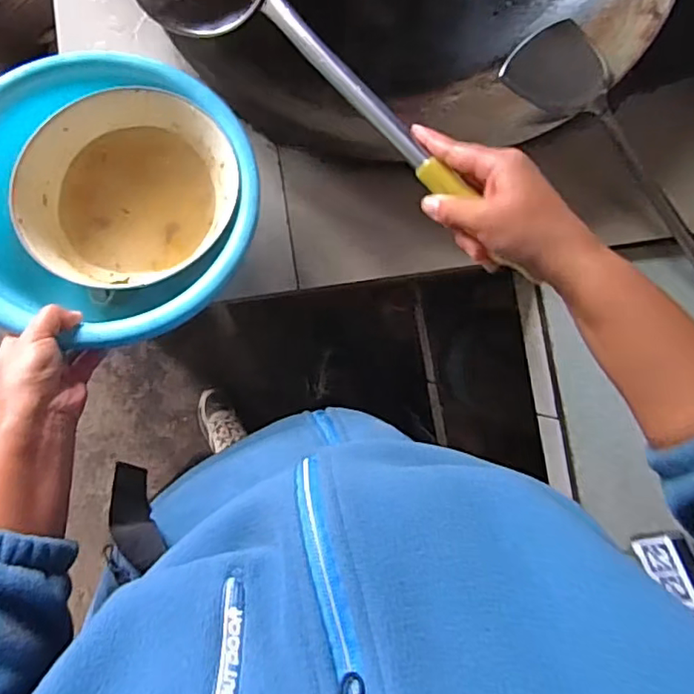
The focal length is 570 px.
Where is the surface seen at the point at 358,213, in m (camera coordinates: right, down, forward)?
(0.011, -0.152, 0.625)

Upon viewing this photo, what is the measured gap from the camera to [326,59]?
1.426 ft

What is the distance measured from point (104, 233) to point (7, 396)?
0.731 feet

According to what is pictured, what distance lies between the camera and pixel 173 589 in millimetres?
288

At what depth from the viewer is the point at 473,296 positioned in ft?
3.700

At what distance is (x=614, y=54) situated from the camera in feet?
2.011

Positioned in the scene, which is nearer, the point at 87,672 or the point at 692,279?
the point at 87,672

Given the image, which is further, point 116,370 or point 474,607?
point 116,370

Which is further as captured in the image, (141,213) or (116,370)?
(116,370)

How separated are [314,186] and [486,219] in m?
0.276

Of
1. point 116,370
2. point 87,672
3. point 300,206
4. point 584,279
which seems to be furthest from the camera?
point 116,370

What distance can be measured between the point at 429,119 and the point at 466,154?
30.2 cm

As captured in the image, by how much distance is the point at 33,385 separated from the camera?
14.95 inches

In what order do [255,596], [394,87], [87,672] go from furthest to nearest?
1. [394,87]
2. [255,596]
3. [87,672]

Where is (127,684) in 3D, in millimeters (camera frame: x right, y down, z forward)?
(-93, 137, 253)

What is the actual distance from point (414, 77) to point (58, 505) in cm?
62.4

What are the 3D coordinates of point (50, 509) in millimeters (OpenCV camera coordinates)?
(-200, 107, 380)

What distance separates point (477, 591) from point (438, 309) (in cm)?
90.1

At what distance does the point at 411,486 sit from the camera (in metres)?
0.299

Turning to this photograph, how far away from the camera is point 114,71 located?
0.482 m

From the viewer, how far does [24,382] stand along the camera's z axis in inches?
14.90

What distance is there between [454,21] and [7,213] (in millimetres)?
585

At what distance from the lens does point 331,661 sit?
0.844 feet
